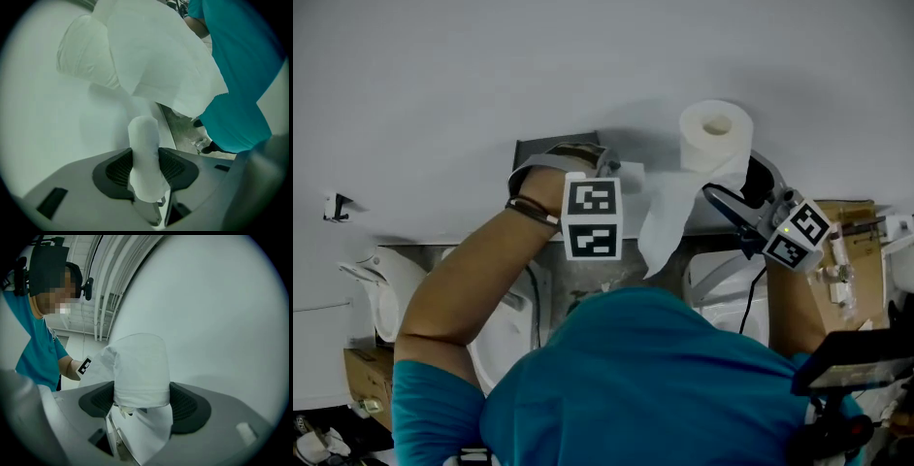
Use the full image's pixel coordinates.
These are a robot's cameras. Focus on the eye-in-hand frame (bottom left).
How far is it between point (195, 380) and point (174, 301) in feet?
0.949

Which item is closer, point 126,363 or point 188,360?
point 126,363

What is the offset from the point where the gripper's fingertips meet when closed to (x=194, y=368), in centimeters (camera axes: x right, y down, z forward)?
(14.6, 0.3, 4.7)

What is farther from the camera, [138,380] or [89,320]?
[89,320]

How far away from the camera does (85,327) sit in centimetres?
186.8

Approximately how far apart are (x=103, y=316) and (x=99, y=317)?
0.801ft

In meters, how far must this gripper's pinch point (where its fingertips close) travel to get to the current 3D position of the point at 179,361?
0.151

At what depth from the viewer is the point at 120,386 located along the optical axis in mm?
70

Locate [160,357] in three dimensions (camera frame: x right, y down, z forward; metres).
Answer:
(0.023, 0.011, 0.085)

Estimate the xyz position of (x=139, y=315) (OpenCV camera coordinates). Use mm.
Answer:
(-28, -245, 489)

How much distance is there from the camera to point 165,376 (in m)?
0.078

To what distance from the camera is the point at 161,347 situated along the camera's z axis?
91 mm

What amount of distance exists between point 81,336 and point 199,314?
10.219 ft

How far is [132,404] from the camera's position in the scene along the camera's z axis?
60mm

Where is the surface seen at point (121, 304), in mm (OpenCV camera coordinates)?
(-410, -822, 1125)

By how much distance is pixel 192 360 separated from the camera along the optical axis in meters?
0.163

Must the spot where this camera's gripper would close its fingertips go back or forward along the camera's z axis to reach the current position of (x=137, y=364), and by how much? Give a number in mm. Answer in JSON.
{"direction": "back", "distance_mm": 30}

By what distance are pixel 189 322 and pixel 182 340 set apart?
62 mm

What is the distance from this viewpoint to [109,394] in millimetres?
64

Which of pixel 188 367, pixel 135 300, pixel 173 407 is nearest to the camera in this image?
pixel 173 407

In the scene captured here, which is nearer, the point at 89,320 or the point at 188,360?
the point at 188,360

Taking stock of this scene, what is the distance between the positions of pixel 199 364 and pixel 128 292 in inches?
51.09

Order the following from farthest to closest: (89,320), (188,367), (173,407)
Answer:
1. (89,320)
2. (188,367)
3. (173,407)

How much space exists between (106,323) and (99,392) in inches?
88.88

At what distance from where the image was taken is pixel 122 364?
0.081 metres

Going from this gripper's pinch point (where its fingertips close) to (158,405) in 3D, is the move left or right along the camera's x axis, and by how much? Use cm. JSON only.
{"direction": "right", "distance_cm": 2.4}

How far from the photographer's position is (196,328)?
6.34 inches
